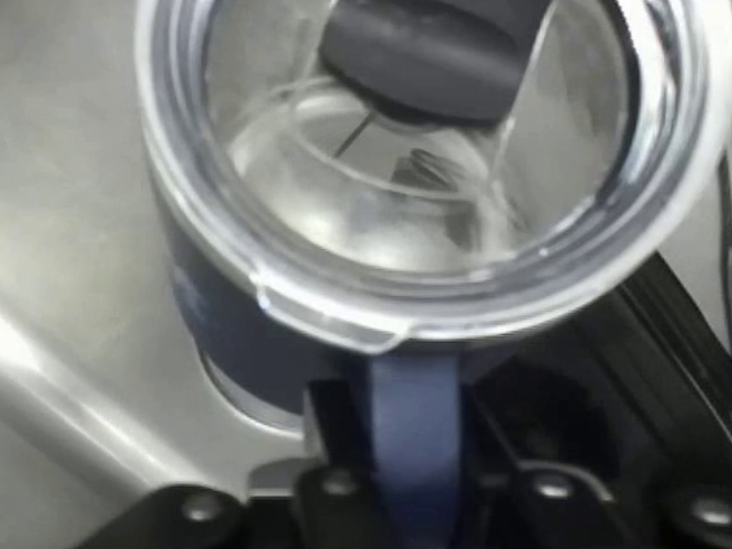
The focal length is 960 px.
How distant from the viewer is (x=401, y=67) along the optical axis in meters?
0.156

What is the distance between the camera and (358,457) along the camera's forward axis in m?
0.140

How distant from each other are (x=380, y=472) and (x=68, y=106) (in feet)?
1.161

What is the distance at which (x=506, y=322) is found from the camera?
0.468ft

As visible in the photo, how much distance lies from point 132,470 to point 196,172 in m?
0.353

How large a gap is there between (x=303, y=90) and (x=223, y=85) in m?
0.013

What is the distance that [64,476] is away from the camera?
1.481 feet

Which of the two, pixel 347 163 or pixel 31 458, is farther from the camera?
pixel 31 458

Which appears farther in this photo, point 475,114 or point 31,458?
point 31,458

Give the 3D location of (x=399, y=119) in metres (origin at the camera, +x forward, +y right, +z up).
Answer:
(0.158, 0.005, 0.025)

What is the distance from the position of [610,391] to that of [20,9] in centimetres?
31.0

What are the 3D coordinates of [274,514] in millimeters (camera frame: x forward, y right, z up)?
(127, -12, -32)

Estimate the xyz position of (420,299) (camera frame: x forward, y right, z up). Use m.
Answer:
(0.142, 0.008, -0.004)

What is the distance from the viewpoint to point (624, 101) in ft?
0.516

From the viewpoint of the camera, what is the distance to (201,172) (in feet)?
0.460

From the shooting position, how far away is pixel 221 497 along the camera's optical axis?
0.118 metres

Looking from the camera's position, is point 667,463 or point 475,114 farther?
point 667,463

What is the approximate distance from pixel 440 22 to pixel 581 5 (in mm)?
23

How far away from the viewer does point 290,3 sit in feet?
0.519

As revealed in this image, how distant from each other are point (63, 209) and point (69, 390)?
9.0 centimetres

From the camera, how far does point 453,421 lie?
0.147m
